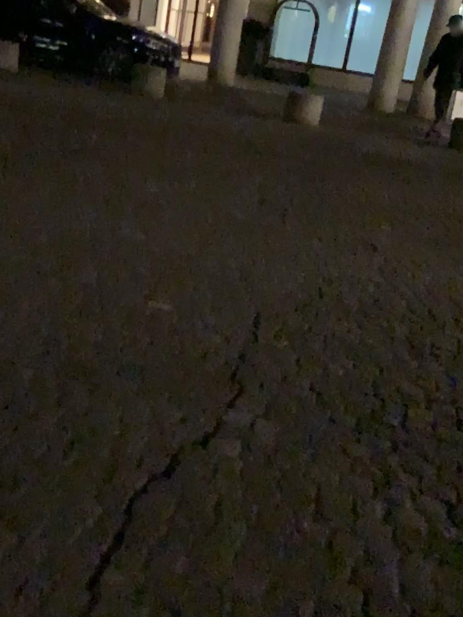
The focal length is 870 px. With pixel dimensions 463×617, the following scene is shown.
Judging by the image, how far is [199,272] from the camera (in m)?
4.17

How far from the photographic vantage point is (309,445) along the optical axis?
2.68 m

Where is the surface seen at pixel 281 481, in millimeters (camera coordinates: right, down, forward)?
(137, 481, 2427)

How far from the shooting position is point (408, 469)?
2.65 m

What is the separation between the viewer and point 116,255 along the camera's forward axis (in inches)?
165

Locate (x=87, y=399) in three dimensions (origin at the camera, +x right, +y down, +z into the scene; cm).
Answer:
(-44, 28, 269)

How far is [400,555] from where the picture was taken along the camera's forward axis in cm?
219

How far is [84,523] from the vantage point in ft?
6.78

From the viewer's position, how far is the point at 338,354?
3.45 m

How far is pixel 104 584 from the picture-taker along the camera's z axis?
1.87m

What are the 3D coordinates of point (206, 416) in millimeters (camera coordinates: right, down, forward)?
(-76, 337, 2735)

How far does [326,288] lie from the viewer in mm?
4272
